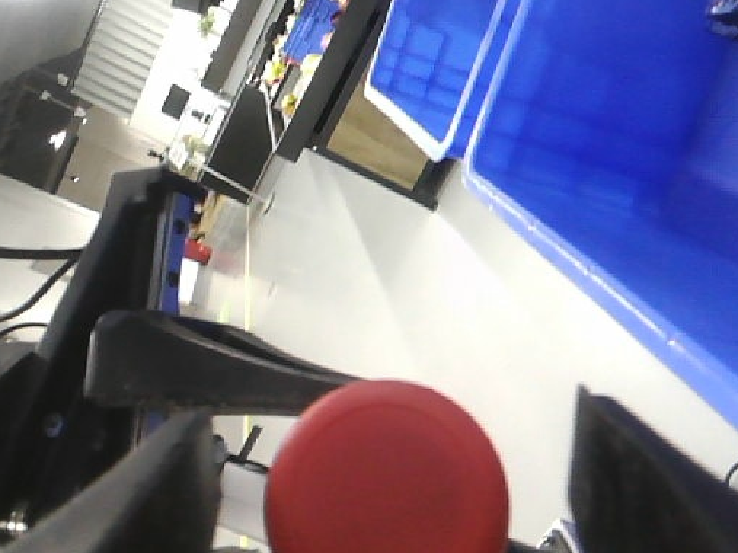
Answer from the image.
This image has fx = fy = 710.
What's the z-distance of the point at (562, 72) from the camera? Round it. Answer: The image puts the point at (562, 72) at a depth of 20 inches.
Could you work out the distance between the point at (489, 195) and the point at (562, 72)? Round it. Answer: The direct distance between the point at (489, 195) and the point at (562, 72) works out to 5 inches.
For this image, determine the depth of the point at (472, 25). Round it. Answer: The estimated depth of the point at (472, 25) from the camera is 37 inches.
